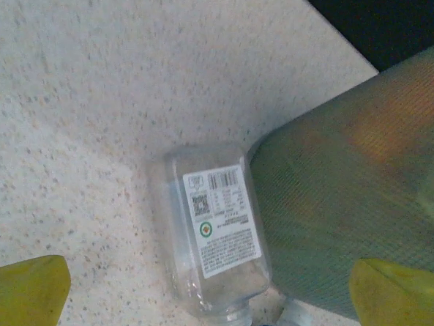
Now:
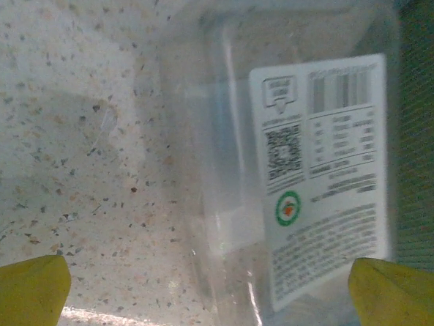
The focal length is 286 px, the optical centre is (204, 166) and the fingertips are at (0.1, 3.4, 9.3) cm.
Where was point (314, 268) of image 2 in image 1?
[223, 260]
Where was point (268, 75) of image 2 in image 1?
[190, 175]
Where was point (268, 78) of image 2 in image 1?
[190, 176]
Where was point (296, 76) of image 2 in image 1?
[202, 175]
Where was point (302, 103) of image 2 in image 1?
[206, 185]
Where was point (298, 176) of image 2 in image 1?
[209, 215]
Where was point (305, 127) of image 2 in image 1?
[209, 195]
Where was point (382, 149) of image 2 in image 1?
[248, 203]
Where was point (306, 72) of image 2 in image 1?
[206, 173]
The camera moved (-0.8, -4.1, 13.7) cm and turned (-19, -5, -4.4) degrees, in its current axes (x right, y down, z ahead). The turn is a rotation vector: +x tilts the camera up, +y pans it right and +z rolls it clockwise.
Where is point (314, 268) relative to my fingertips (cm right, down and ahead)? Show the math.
Same point in image 1: (223, 260)
Lens distortion: small
Without the rotation = (223, 260) rotated by (19, 5, 4.4) degrees = (243, 164)
Parallax in y = 164 - 268 = -104 px
Pixels from centre = 164 - 166 = -2 px
Depth = (focal length * move down - pixels from centre * move ahead) / parallax = (286 * (-4.1) - (-2) * 13.7) / (-104) = (-1172.6 - (-27.4)) / (-104) = -1145.2 / (-104) = 11.0 cm
Right of the camera = (x - centre x) * depth / focal length = (314 - 204) * 11.0 / 286 = 4.2 cm
Down from the camera = (y - centre y) * depth / focal length = (268 - 166) * 11.0 / 286 = 3.9 cm
Offset = (right, down, depth) - fingertips = (4.2, 3.9, 11.0) - (0.1, 3.4, 9.3) = (4.1, 0.5, 1.7) cm
If I closed now, would that point be between the fingertips? maybe
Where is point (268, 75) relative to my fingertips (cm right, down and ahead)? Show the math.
Same point in image 1: (190, 175)
Lens distortion: small
Without the rotation = (190, 175) rotated by (19, 5, 4.4) degrees = (218, 77)
Parallax in x = 218 - 268 = -50 px
Pixels from centre = 218 - 204 = 14 px
Depth = (focal length * move right - pixels from centre * move ahead) / parallax = (286 * (-0.8) - 14 * 13.7) / (-50) = (-228.8 - 191.8) / (-50) = -420.6 / (-50) = 8.4 cm
Right of the camera = (x - centre x) * depth / focal length = (268 - 204) * 8.4 / 286 = 1.9 cm
Down from the camera = (y - centre y) * depth / focal length = (75 - 166) * 8.4 / 286 = -2.7 cm
Offset = (right, down, depth) - fingertips = (1.9, -2.7, 8.4) - (0.1, 3.4, 9.3) = (1.8, -6.1, -0.9) cm
If I closed now, would that point be between the fingertips? no
